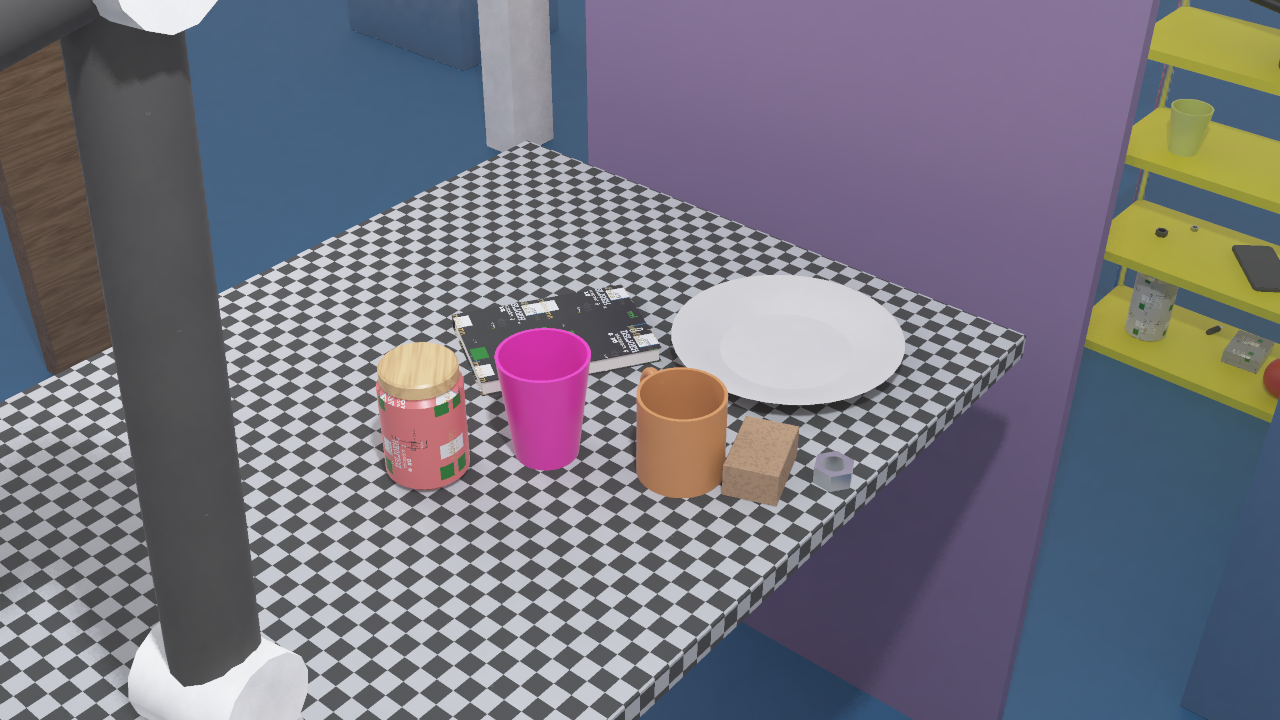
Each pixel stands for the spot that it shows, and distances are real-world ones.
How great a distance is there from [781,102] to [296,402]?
0.676 meters

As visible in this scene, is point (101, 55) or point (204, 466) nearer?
point (101, 55)

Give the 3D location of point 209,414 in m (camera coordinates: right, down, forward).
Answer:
(-0.237, 0.030, 0.782)

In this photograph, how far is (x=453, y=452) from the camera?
1.204 m

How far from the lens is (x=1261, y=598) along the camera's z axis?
184.1 cm

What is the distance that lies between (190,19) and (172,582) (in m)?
0.337

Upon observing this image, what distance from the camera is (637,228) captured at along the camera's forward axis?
1593 millimetres

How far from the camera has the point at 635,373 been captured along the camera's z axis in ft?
4.472

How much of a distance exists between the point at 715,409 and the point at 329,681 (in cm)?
39.8

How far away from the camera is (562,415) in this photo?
1.204m

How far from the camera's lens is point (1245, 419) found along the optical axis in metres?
2.560

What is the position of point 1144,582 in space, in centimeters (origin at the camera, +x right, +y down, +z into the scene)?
(78.5, 34.6, 221.5)

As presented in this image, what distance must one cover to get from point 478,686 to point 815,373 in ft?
1.584

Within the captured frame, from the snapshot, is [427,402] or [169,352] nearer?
[169,352]

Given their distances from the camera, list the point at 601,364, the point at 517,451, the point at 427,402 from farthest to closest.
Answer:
the point at 601,364, the point at 517,451, the point at 427,402

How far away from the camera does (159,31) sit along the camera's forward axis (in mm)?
657

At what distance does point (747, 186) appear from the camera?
5.723 feet

